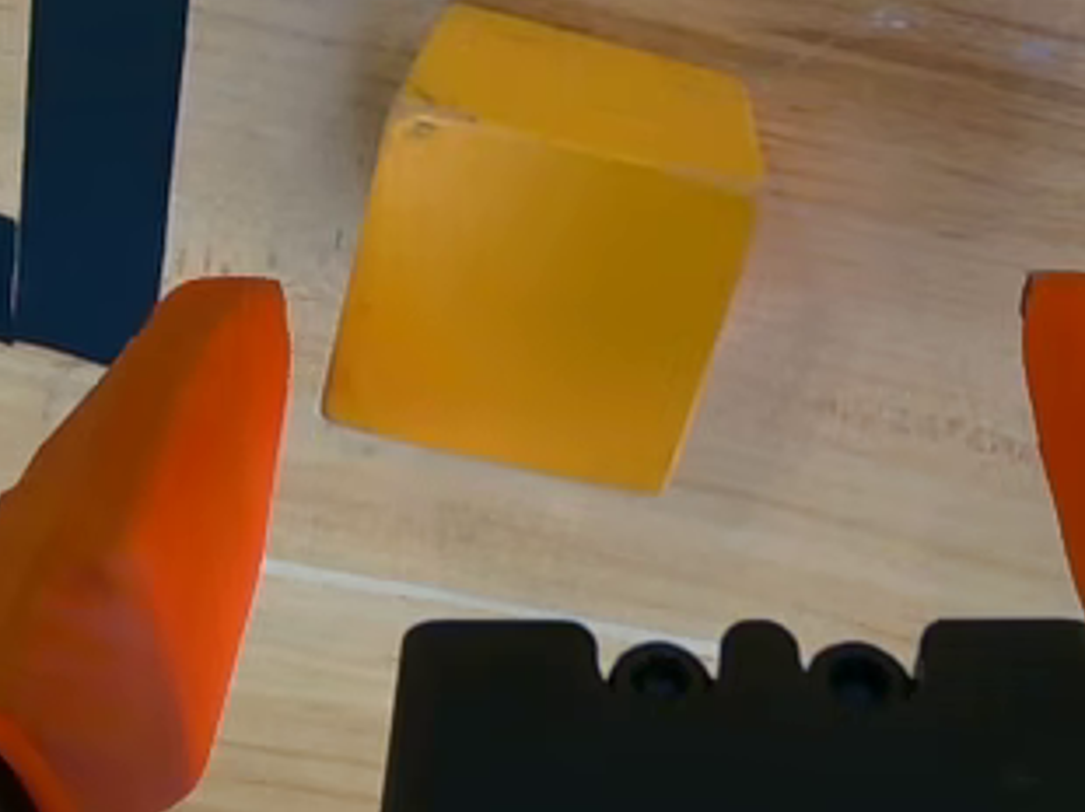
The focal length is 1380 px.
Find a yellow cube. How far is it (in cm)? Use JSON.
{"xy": [558, 225], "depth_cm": 13.8}
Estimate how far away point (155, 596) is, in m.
0.10
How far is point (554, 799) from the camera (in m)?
0.07
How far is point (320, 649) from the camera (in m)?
0.21
